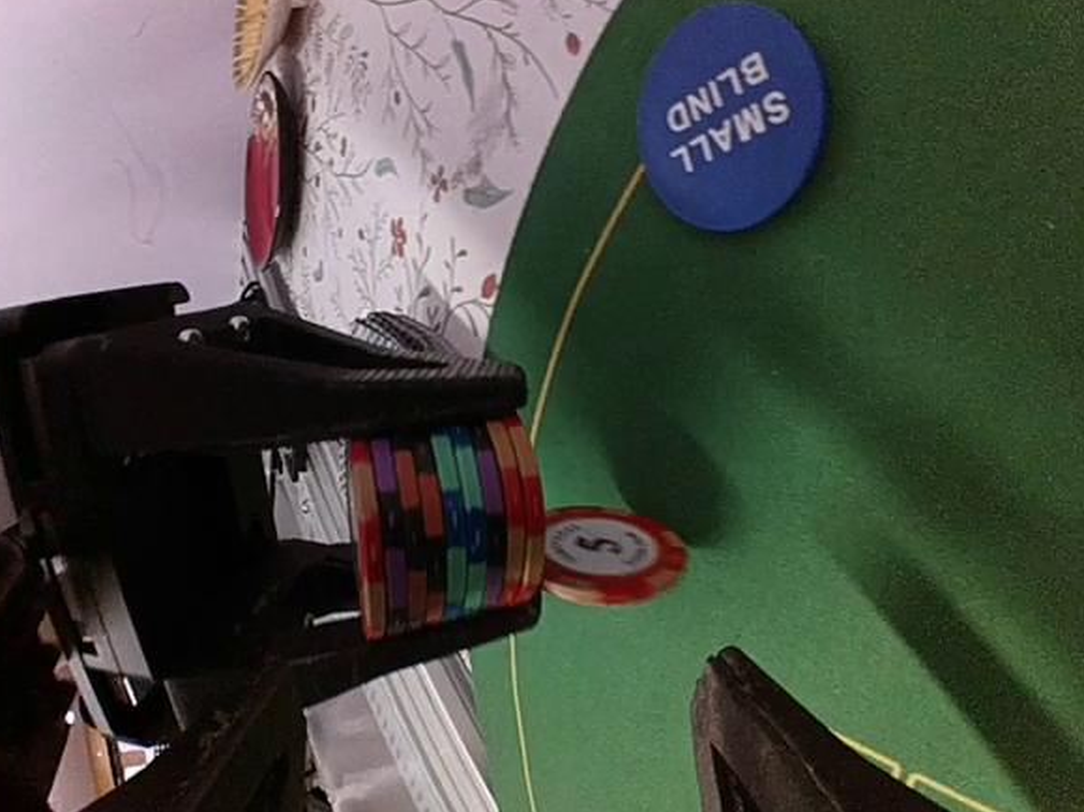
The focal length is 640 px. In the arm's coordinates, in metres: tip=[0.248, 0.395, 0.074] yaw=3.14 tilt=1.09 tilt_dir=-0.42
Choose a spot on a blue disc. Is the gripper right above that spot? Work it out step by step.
Blue disc: pixel (734, 96)
Going straight down, the gripper lands at: (498, 690)
Gap right in the image ≈ 0.001 m
Gap up in the image ≈ 0.102 m
Image right, in the arm's axes = (cos(yaw), sin(yaw)) = (cos(3.14), sin(3.14)) = (-1.000, 0.002)
Image up, in the arm's axes = (-sin(yaw), cos(yaw)) = (-0.002, -1.000)
Move = gap right × image right + gap up × image up = 0.001 × (-1.000, 0.002) + 0.102 × (-0.002, -1.000) = (-0.001, -0.102) m
New position = tip + move = (0.248, 0.395) + (-0.001, -0.102) = (0.247, 0.293) m
Distance to move = √((-0.001)² + (-0.102)²) = 0.102 m
Lined up (within 0.02 m)? 0.102 ≥ 0.02, so no
